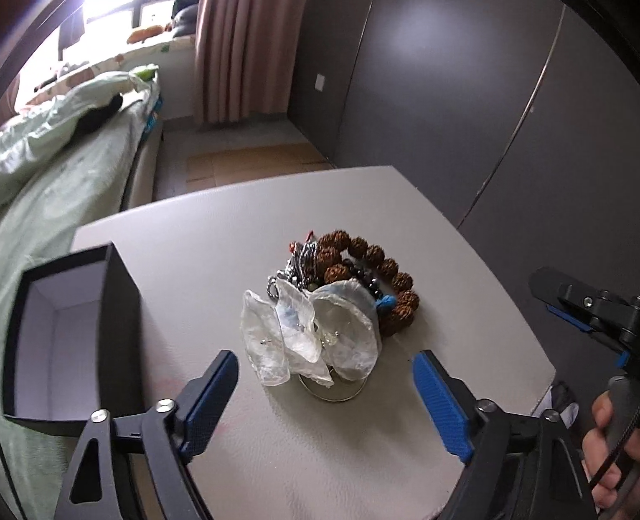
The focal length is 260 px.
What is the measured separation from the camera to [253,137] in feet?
4.27

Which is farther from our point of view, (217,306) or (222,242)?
(222,242)

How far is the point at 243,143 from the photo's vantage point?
1238 mm

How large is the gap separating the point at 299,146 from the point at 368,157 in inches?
19.80

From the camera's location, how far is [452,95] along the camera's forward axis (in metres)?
0.52

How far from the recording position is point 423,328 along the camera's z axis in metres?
0.19

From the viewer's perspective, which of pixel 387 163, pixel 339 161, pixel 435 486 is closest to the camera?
pixel 435 486

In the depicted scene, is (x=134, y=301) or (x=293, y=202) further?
(x=293, y=202)

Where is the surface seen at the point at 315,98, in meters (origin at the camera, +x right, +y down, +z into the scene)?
(-0.028, -0.854, 1.167)

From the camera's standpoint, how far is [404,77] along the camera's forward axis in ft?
2.10

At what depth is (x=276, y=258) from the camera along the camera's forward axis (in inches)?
8.44

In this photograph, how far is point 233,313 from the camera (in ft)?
0.58

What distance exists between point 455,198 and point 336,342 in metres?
0.64

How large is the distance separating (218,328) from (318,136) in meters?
1.28

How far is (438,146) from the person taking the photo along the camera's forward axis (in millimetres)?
623

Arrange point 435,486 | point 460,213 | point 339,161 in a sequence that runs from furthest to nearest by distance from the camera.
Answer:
point 339,161, point 460,213, point 435,486

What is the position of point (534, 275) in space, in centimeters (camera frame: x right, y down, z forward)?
(11.3, 0.5, 10.1)

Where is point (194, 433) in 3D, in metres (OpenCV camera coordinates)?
(-0.038, 0.050, 0.056)

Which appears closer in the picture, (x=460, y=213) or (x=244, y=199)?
(x=244, y=199)

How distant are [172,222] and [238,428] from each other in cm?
19.5

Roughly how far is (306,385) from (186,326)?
9.3 cm

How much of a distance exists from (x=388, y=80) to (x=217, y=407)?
0.96 metres

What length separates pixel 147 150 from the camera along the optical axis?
2.251ft
